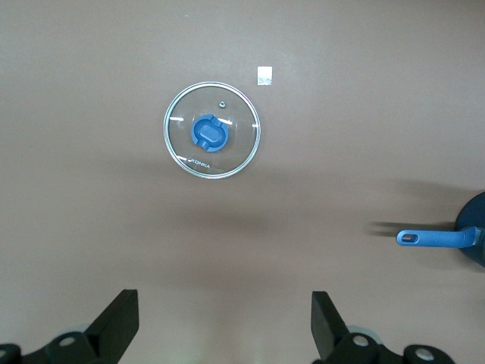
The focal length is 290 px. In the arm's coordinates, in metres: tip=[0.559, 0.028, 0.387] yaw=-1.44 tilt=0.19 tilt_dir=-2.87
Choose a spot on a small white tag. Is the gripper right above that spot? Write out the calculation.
Small white tag: pixel (265, 72)
Spot straight below the gripper: (233, 160)
Error right in the image ≈ 0.060 m
Error up in the image ≈ 0.152 m
Image right, in the arm's axes = (cos(yaw), sin(yaw)) = (cos(-1.44), sin(-1.44)) = (0.130, -0.991)
Image up, in the arm's axes = (-sin(yaw), cos(yaw)) = (0.991, 0.130)
Move = error right · image right + error up · image up = 0.060 · (0.130, -0.991) + 0.152 · (0.991, 0.130) = (0.158, -0.040) m
New position = tip + move = (0.559, 0.028) + (0.158, -0.040) = (0.717, -0.012) m
Length of the move = √(0.158² + (-0.040)²) = 0.163 m
Lined up (within 0.02 m)? 0.163 ≥ 0.02, so no
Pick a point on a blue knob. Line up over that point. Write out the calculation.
Blue knob: pixel (209, 133)
Spot straight below the gripper: (233, 160)
Error right in the image ≈ -0.037 m
Error up in the image ≈ 0.055 m
Image right, in the arm's axes = (cos(yaw), sin(yaw)) = (cos(-1.44), sin(-1.44)) = (0.130, -0.991)
Image up, in the arm's axes = (-sin(yaw), cos(yaw)) = (0.991, 0.130)
Move = error right · image right + error up · image up = -0.037 · (0.130, -0.991) + 0.055 · (0.991, 0.130) = (0.050, 0.044) m
New position = tip + move = (0.559, 0.028) + (0.050, 0.044) = (0.609, 0.072) m
Length of the move = √(0.050² + 0.044²) = 0.067 m
Lined up before moving (within 0.02 m)? 0.067 ≥ 0.02, so no
